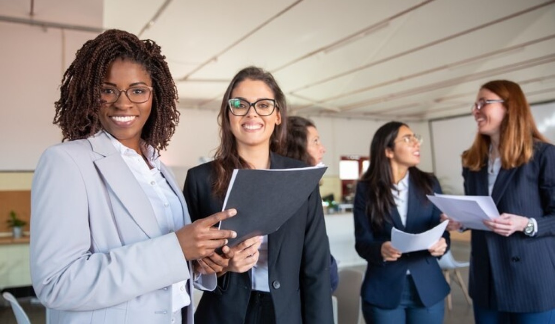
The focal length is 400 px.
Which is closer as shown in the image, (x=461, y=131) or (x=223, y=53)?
(x=223, y=53)

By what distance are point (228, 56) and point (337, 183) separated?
302 inches

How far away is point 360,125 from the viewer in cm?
1488

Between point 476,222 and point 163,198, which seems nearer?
point 163,198

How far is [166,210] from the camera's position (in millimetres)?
1242

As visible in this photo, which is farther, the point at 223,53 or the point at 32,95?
the point at 223,53

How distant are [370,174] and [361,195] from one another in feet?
0.54

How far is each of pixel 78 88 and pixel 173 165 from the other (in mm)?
10400

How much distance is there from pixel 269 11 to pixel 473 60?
5.05 m

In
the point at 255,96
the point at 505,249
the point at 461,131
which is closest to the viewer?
the point at 255,96

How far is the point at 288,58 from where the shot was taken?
8.43 m

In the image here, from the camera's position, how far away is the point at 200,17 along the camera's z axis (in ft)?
21.2

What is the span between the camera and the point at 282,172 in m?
1.10

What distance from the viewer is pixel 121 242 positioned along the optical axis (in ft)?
3.46

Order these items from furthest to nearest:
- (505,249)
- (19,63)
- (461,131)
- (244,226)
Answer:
1. (461,131)
2. (19,63)
3. (505,249)
4. (244,226)

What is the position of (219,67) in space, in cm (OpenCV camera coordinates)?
(-124, -202, 859)

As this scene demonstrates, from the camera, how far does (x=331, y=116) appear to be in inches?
559

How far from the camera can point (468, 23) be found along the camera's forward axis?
704cm

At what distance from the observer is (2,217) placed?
19.9 ft

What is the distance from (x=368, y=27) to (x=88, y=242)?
23.0ft

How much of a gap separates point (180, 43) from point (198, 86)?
265cm

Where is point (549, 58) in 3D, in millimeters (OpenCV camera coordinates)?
(5853, -2237, 8609)

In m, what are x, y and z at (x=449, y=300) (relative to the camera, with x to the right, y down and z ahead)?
(2.01, 1.61, 4.67)
